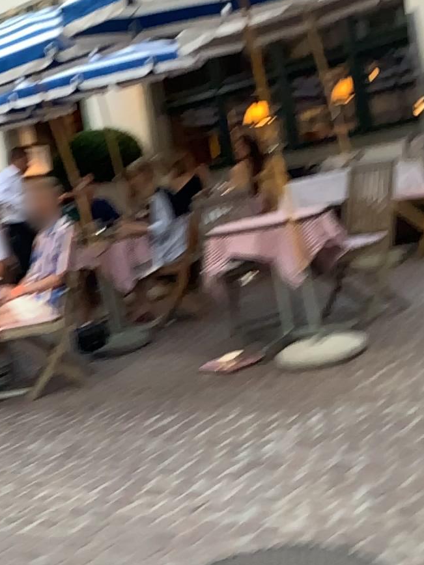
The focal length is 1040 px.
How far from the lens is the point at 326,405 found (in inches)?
188

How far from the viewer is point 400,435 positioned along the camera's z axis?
420cm

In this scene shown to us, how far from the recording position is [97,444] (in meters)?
4.91

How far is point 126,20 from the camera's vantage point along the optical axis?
15.2 ft

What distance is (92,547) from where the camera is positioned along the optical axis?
3.69m

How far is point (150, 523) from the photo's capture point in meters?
3.81
